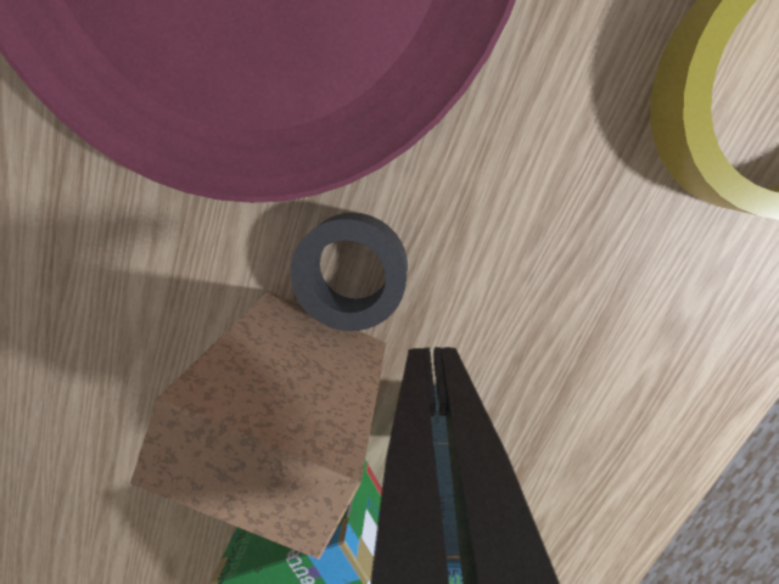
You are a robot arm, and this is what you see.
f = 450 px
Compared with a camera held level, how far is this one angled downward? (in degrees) 71
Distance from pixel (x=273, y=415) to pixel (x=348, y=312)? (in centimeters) 7
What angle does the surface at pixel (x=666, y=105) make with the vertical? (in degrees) 0
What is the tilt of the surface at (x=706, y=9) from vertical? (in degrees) 0
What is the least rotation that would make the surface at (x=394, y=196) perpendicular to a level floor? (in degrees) 90
